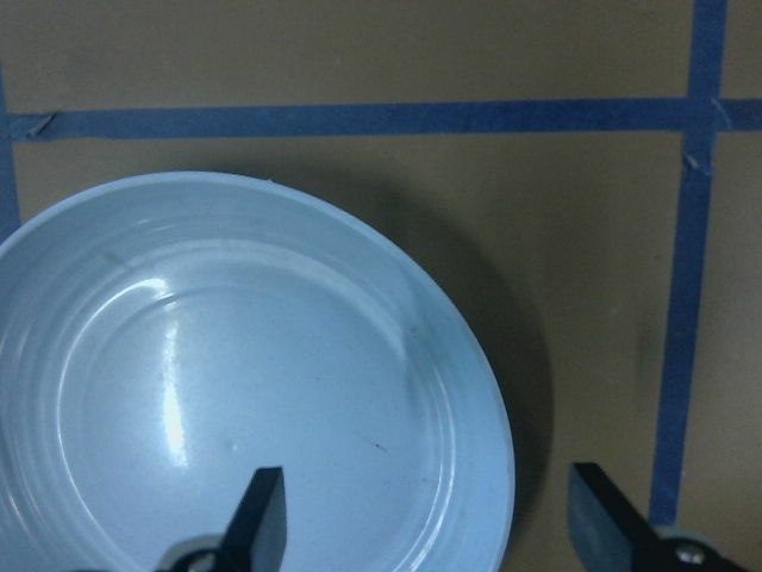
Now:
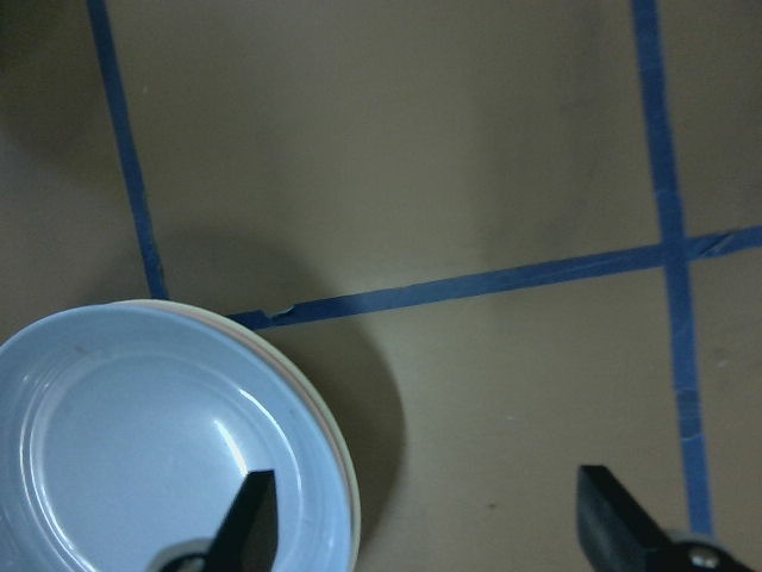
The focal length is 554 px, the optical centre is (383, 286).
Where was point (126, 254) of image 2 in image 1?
out of view
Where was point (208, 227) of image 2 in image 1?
out of view
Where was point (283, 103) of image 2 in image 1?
out of view
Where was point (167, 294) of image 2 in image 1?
out of view
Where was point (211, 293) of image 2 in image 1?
out of view
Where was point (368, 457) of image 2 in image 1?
out of view
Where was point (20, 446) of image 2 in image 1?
out of view
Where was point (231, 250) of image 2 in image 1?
out of view
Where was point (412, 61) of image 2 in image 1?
out of view
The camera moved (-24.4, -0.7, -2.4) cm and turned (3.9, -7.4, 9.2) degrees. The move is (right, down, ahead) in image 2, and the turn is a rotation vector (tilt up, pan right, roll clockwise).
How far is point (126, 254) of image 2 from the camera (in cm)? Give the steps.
Same point in image 1: out of view, so can't triangulate
Depth by eye ≈ 28.7 cm
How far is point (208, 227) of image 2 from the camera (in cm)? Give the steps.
Same point in image 1: out of view, so can't triangulate
Depth by eye ≈ 27.6 cm
